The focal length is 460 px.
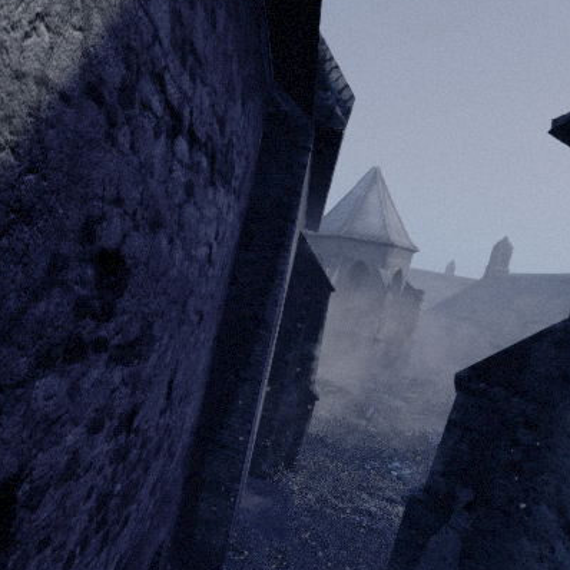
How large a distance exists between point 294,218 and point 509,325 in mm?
34129

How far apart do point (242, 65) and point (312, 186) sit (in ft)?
21.1

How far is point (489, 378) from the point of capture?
610cm

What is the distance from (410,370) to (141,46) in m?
33.3

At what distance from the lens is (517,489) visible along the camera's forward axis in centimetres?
587

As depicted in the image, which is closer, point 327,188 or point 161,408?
point 161,408

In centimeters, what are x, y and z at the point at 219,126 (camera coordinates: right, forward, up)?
(-54, 371, 122)

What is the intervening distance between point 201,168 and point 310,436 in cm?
1165

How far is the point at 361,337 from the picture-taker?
2739cm

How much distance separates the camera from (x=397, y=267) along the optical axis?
28.1m

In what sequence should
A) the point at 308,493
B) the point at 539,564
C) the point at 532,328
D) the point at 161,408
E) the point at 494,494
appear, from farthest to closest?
the point at 532,328 → the point at 308,493 → the point at 494,494 → the point at 539,564 → the point at 161,408

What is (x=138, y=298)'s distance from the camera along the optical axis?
97.3 inches

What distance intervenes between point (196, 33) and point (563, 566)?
19.2 ft

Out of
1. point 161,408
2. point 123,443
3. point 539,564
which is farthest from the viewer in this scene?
point 539,564

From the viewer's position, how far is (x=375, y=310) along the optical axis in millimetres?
26942

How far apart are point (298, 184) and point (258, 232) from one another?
83cm

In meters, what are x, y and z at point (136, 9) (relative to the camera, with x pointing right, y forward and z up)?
(-0.60, 1.87, 1.08)

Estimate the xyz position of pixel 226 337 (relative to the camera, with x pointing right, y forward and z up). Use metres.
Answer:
(-0.86, 6.52, -0.77)

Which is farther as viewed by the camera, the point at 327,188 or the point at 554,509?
the point at 327,188

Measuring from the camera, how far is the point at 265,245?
6.47 meters

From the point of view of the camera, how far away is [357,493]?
10.4 meters

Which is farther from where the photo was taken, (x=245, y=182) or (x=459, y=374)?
(x=459, y=374)

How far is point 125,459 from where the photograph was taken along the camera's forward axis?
9.01 feet
